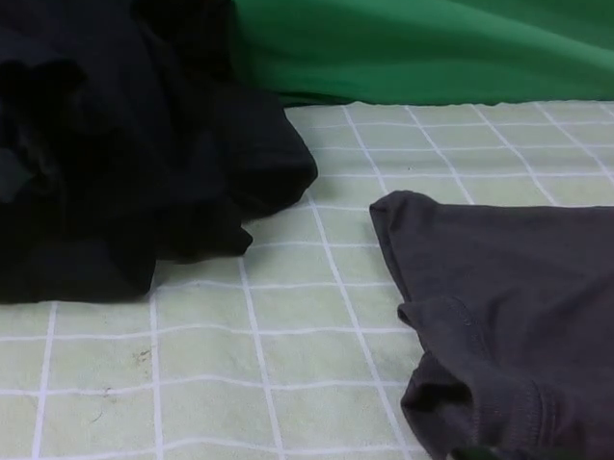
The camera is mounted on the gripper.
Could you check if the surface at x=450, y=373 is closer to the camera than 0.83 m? yep
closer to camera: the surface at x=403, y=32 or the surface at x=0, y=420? surface at x=0, y=420
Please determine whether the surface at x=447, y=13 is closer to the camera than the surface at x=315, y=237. nope
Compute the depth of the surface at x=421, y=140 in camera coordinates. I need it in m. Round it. 0.61
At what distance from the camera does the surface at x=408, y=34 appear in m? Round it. 0.64
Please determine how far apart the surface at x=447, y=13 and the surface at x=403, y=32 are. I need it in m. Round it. 0.03
